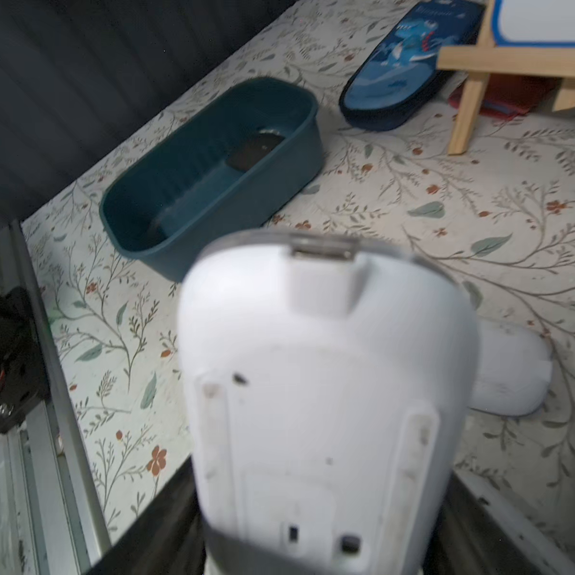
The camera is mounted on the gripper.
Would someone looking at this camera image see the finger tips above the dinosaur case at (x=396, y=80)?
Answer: no
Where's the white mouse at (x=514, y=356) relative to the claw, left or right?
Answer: right
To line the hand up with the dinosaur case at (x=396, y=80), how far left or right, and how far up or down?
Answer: right by 82 millimeters / up by 114 millimeters
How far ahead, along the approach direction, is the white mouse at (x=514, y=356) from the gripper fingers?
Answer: roughly 86 millimeters
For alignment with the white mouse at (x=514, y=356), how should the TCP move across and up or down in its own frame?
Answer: right by 112 millimeters / down by 30 millimeters
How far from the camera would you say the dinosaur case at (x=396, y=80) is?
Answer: roughly 346 millimeters
